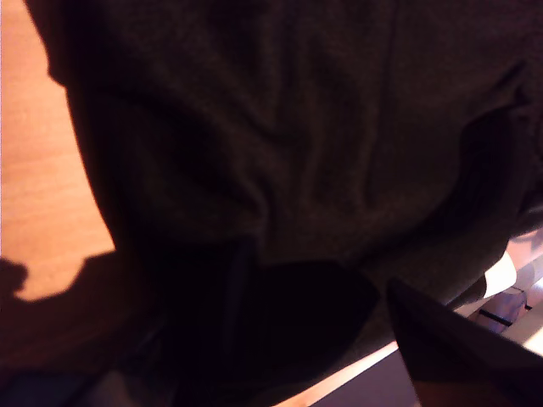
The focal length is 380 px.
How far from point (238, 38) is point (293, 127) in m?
0.04

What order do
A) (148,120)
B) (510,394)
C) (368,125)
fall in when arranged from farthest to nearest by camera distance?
(368,125), (148,120), (510,394)

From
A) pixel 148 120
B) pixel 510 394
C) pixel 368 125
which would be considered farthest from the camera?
pixel 368 125

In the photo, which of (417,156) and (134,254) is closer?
(134,254)

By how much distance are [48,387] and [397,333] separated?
3.77 inches

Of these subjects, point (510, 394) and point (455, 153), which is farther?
point (455, 153)

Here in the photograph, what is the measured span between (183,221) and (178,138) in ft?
0.08

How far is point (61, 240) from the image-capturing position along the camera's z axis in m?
0.11

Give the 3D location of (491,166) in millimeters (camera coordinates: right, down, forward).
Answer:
(114, -24, 209)

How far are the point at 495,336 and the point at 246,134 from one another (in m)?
0.09

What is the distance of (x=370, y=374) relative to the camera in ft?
0.70

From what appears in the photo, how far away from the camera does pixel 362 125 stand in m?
0.15

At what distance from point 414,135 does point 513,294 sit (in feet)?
0.65

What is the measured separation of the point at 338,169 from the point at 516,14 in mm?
132

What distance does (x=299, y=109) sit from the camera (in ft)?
0.44

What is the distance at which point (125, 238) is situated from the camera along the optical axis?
0.12 meters

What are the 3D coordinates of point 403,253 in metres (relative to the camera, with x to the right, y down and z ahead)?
(0.056, 0.020, 0.176)

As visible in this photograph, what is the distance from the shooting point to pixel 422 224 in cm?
18.6

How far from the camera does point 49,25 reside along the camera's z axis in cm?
9.1

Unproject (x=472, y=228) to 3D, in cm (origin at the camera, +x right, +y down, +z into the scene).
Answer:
(9.7, 0.9, 19.5)

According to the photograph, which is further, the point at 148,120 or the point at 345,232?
the point at 345,232

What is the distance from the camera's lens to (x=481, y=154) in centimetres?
20.7

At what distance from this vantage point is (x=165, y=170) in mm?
115
